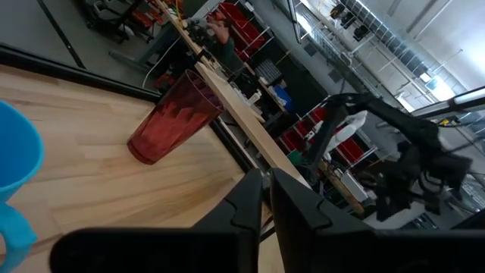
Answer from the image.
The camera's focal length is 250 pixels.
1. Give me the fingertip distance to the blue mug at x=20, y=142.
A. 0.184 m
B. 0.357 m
A
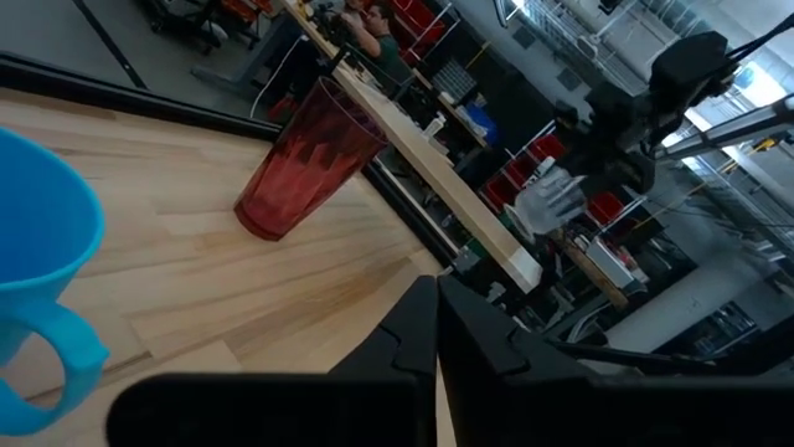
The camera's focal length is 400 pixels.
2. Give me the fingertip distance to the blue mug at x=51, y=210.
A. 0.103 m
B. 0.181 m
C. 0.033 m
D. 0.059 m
B
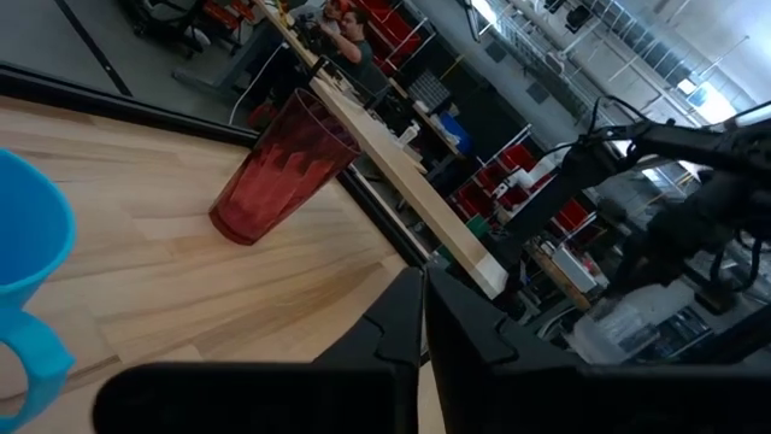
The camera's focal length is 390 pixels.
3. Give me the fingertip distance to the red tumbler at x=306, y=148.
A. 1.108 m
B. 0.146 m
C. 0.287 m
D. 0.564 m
C
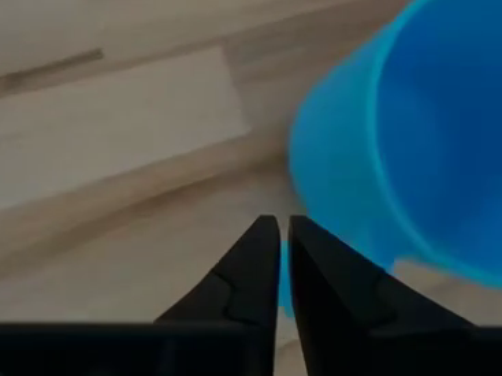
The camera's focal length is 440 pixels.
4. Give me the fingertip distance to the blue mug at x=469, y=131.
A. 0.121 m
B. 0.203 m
A
